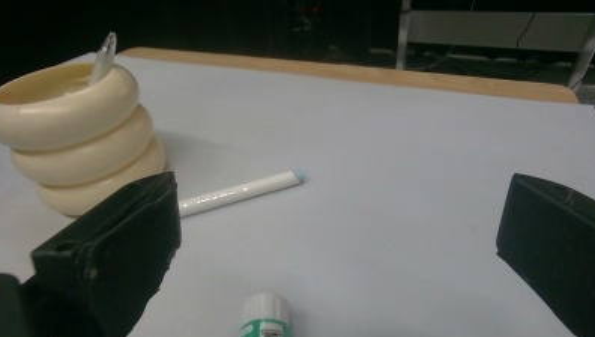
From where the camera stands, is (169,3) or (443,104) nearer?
(443,104)

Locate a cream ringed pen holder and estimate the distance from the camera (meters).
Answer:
(72, 137), 0.223 meters

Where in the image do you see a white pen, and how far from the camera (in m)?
(241,191), 0.262 m

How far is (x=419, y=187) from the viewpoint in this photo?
25.7 cm

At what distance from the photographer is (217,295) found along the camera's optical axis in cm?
20.2

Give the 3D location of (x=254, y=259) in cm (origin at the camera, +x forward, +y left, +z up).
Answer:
(22.1, 2.9, -6.1)

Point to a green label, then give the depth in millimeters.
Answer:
(263, 324), 159 millimeters

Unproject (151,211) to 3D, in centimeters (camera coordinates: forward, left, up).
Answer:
(7.4, 3.3, -1.0)

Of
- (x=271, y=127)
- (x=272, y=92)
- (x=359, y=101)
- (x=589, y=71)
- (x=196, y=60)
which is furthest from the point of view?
(x=589, y=71)

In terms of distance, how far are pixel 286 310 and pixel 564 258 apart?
0.444ft

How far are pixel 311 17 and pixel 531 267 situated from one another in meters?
2.048

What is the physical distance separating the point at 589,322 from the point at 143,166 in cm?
27.8

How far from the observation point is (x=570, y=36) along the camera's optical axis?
4.227ft

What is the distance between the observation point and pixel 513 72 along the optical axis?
1.714 meters

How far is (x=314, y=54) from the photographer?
2.025 metres

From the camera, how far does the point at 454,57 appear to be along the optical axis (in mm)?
1913

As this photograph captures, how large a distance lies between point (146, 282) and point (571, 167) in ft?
1.038

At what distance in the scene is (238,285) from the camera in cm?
20.6

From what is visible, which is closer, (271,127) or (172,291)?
(172,291)

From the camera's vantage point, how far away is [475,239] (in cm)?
21.3
